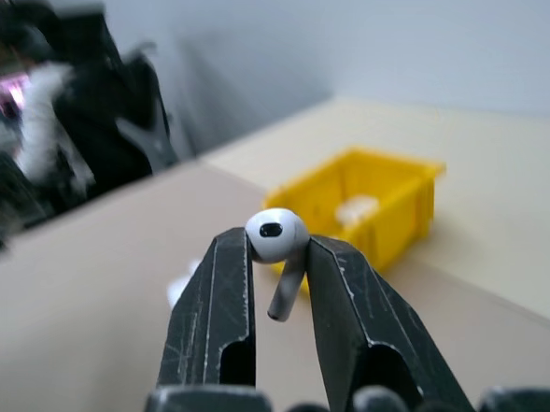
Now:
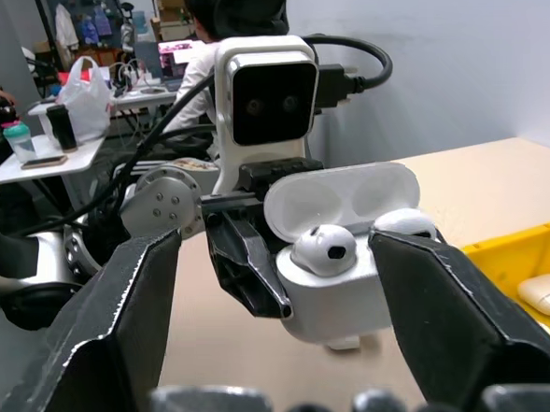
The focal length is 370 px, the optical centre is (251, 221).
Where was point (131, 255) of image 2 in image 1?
on the gripper
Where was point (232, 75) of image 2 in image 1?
out of view
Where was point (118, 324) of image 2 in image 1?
on the gripper
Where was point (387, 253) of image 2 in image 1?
on the gripper
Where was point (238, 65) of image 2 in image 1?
out of view
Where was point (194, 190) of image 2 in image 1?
out of view
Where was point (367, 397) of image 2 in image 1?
on the gripper
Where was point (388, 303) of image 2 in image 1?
on the gripper
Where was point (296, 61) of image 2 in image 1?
out of view
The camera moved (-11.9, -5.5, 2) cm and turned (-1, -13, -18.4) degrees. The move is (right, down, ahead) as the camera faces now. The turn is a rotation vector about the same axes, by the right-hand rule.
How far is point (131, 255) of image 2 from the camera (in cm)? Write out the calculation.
Same point in image 1: it moves with the camera, so can't triangulate
Estimated depth ≈ 7.5 cm
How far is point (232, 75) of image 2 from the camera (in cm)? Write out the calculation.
Same point in image 1: out of view, so can't triangulate
Estimated depth ≈ 16.4 cm
